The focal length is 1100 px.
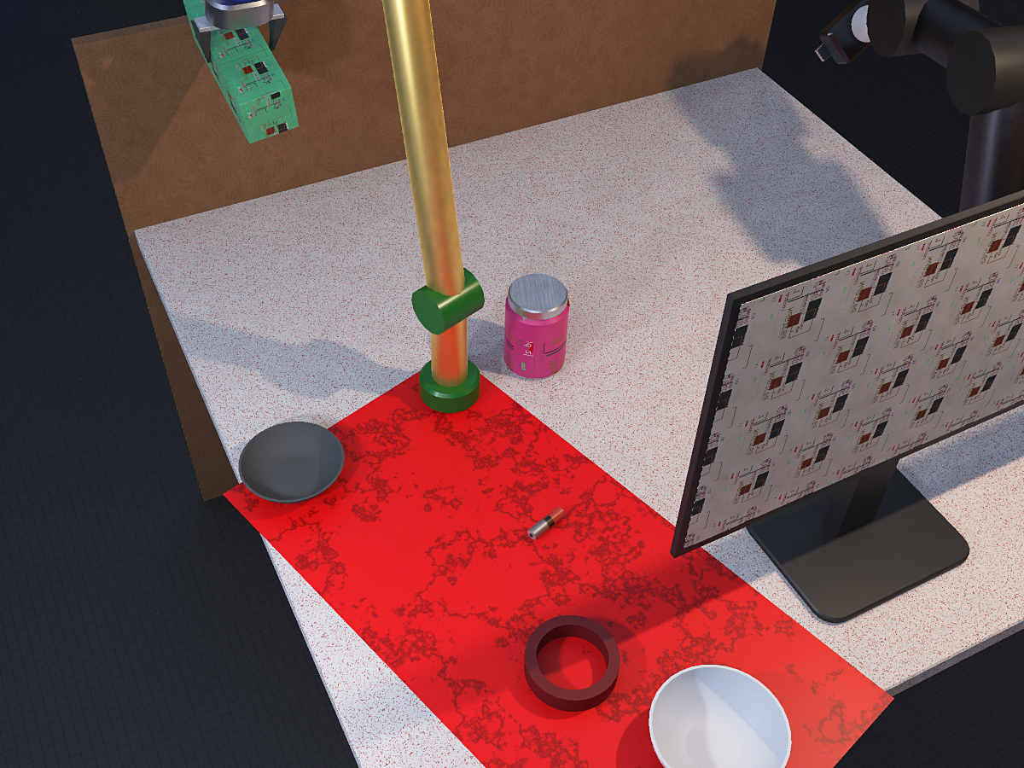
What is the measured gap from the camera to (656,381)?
4.797ft

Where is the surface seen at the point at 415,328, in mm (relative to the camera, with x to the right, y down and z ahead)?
(-134, -77, 1521)

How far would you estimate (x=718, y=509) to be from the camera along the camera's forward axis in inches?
41.98

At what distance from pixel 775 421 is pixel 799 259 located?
0.704m

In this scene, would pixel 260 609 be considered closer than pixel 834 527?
No

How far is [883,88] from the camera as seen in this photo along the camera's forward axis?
10.614 feet

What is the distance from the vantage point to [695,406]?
4.698 feet

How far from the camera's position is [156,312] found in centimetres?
177.2

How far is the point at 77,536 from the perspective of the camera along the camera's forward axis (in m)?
2.058

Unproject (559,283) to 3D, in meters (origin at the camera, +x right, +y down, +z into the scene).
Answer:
(0.061, -0.128, 1.408)

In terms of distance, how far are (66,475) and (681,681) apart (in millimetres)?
1478

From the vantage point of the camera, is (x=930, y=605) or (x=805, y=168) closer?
(x=930, y=605)

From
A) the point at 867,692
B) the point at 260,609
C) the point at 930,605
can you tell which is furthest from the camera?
the point at 260,609

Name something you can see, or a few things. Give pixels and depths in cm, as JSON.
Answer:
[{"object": "jar", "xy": [536, 326], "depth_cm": 138.3}, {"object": "monitor", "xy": [858, 404], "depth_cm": 106.0}]

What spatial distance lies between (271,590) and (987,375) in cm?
130.8

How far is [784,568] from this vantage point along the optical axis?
1.248 meters

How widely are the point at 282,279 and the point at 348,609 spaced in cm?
56.8

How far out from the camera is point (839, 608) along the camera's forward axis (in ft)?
3.982
